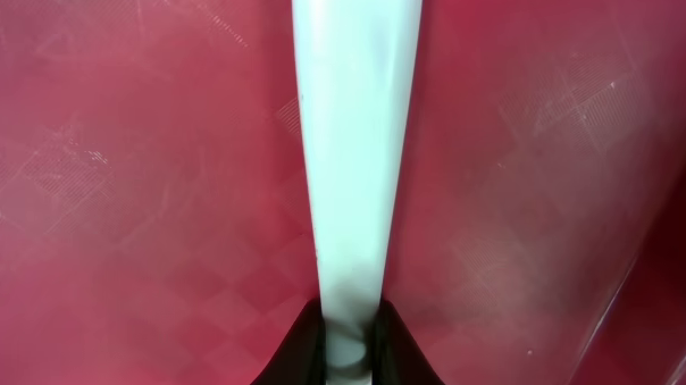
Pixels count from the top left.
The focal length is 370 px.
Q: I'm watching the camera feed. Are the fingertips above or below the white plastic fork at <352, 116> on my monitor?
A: below
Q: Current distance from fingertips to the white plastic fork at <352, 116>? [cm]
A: 5.3 centimeters
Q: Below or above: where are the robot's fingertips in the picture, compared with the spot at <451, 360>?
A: above
